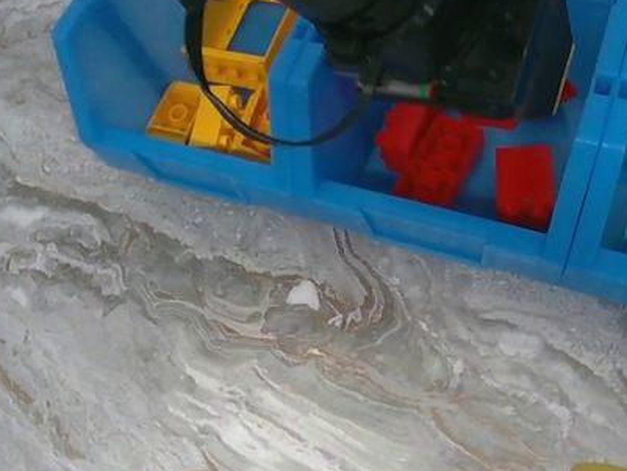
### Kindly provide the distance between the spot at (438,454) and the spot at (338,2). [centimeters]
23.5

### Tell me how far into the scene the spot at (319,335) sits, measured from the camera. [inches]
14.5

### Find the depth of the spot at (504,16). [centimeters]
23.5

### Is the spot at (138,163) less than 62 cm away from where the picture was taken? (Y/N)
Y

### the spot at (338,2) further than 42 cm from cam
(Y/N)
N

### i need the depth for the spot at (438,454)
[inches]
12.6

